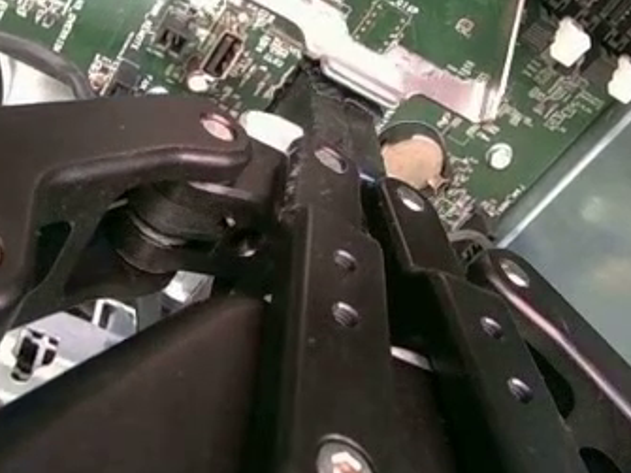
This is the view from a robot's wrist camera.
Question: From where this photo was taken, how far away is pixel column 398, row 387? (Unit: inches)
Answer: 3.5

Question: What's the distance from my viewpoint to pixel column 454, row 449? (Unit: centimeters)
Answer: 8.5

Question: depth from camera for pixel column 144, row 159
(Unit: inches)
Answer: 3.9

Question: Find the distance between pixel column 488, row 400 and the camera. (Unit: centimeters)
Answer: 8.4

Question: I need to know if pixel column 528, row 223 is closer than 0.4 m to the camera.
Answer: Yes

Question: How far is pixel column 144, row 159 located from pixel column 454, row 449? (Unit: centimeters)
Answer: 5.2

